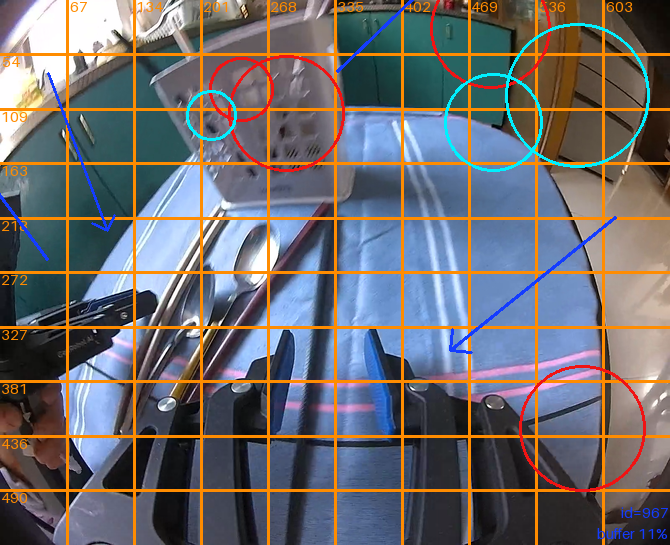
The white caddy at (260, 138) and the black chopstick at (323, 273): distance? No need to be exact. Roughly 0.12 m.
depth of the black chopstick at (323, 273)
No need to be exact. Roughly 0.19 m.
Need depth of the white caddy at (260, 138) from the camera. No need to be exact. Roughly 0.18 m.
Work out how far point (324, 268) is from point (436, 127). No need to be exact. Roughly 0.25 m.
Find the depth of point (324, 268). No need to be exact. Roughly 0.19 m.
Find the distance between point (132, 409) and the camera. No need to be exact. Roughly 0.13 m.
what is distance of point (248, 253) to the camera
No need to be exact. Roughly 0.19 m.
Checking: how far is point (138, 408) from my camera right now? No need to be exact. Roughly 0.14 m.
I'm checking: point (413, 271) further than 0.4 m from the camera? No.
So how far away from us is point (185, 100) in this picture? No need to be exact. Roughly 0.15 m.
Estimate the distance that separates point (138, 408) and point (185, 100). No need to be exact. Roughly 0.24 m.
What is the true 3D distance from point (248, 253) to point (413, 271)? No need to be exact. Roughly 0.12 m.
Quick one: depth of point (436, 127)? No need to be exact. Roughly 0.28 m.
